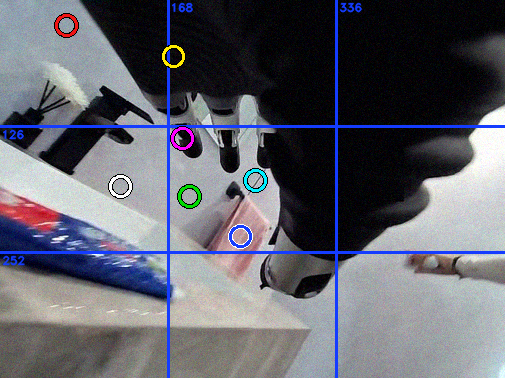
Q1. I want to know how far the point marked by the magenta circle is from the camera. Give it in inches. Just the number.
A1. 5.7

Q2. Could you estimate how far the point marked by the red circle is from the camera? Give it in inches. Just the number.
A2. 15.1

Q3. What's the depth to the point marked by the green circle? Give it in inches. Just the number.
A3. 27.8

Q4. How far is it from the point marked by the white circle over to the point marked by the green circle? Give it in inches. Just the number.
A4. 8.1

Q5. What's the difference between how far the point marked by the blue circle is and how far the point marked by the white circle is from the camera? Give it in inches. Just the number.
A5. 13.6

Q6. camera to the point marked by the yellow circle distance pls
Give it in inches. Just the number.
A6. 2.3

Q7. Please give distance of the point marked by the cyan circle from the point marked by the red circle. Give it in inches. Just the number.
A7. 26.1

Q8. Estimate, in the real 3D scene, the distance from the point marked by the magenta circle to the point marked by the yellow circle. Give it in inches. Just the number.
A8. 3.6

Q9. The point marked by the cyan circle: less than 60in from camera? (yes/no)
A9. yes

